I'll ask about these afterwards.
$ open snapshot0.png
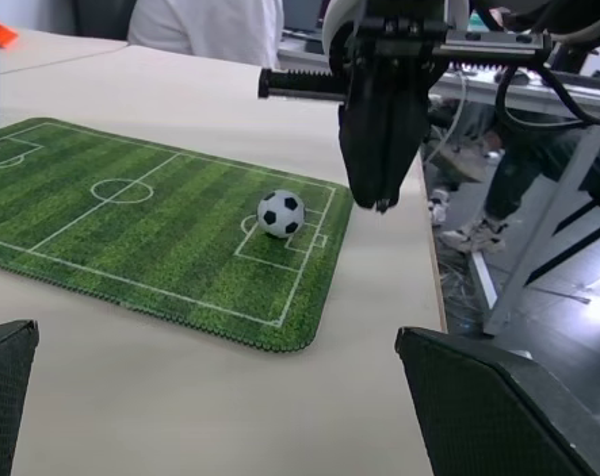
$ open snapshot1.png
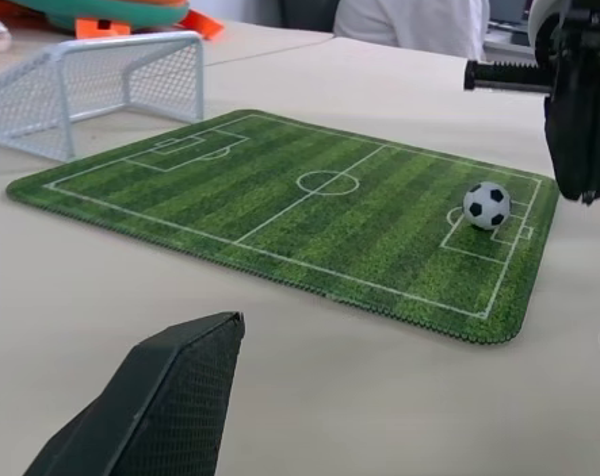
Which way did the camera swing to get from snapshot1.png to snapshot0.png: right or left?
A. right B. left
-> A
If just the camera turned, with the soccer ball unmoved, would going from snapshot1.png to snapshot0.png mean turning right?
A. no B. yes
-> B
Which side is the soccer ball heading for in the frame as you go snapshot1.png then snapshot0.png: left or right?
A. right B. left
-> B
